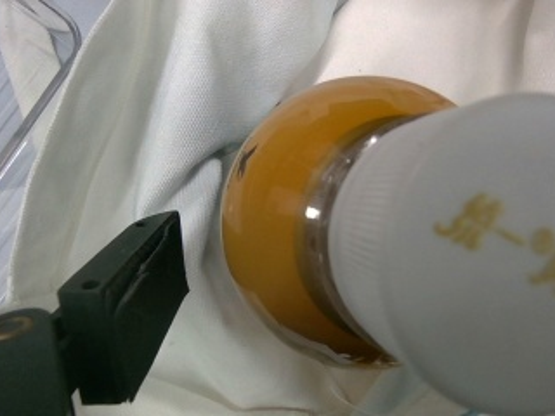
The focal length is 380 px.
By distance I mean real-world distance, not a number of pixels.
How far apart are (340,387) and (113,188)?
5.01 inches

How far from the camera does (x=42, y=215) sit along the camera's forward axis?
117mm

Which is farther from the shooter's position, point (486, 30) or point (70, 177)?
point (486, 30)

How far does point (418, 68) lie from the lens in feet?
0.652

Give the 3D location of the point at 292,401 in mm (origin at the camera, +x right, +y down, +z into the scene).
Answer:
(6, 79, 152)

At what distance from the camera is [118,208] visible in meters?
0.160

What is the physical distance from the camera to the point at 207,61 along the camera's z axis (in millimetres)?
121

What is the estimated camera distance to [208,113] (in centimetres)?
12.3

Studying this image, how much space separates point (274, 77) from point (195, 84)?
0.037m

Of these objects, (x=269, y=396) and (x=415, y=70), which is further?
(x=415, y=70)

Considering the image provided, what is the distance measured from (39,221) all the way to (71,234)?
19mm

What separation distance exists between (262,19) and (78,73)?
0.063 metres

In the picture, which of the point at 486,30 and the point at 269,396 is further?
the point at 486,30

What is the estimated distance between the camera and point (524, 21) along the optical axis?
0.188 meters

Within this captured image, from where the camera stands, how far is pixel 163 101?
121mm

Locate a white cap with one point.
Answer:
(495, 252)

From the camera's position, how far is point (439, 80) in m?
0.200

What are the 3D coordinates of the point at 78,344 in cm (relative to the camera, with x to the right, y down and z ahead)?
(-3.6, 2.5, 6.9)

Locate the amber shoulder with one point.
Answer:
(278, 215)
